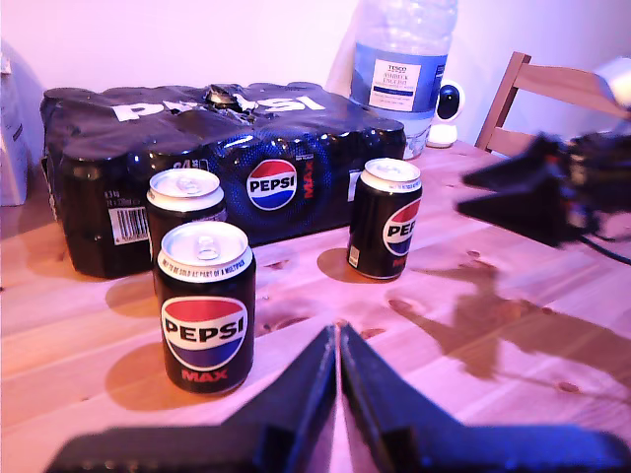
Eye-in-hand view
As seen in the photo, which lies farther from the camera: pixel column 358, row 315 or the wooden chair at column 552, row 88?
The wooden chair at column 552, row 88
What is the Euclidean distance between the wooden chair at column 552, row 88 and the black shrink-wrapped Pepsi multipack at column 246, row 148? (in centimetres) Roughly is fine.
70 centimetres
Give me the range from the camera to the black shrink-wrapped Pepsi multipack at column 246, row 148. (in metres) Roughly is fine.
0.45 metres
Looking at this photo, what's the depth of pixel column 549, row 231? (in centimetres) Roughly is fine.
34 centimetres
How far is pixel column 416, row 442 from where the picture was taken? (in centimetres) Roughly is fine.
6 centimetres
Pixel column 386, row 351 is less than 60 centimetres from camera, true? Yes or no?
Yes
